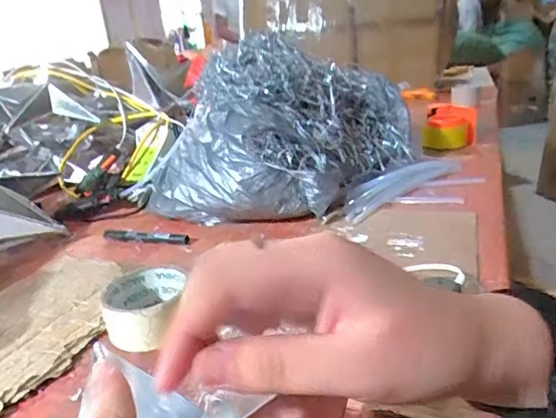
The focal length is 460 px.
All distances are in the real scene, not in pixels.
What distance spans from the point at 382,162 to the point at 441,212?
0.555ft

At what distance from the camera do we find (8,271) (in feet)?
2.057

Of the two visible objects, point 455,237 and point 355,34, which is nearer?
point 455,237

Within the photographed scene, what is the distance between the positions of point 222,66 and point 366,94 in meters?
0.275

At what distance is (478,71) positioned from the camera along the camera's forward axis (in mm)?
2299

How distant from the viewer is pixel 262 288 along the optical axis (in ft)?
0.562

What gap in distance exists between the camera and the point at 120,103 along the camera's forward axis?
99.6 centimetres

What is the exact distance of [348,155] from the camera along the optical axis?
74.6 centimetres

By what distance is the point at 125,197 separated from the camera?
0.814m

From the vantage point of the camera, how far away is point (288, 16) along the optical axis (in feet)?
6.089

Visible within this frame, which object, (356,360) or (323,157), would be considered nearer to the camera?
(356,360)

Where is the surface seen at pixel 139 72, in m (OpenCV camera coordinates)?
(-0.303, -0.298, 1.010)

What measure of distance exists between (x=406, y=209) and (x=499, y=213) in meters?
0.123

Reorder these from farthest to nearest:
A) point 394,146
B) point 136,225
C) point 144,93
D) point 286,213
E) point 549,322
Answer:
point 144,93
point 394,146
point 136,225
point 286,213
point 549,322

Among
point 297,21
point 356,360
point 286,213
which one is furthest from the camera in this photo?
point 297,21

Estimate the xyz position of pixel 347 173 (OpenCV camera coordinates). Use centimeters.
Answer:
(10.9, -5.6, 72.5)

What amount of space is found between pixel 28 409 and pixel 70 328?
96 millimetres

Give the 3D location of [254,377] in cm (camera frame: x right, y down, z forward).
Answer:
(-0.8, 6.0, 16.6)

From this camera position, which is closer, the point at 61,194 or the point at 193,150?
the point at 193,150

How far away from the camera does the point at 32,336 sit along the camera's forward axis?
0.447 m

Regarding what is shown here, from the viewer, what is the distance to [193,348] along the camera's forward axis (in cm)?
16.6

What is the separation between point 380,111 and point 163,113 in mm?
448

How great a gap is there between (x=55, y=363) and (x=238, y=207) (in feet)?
1.063
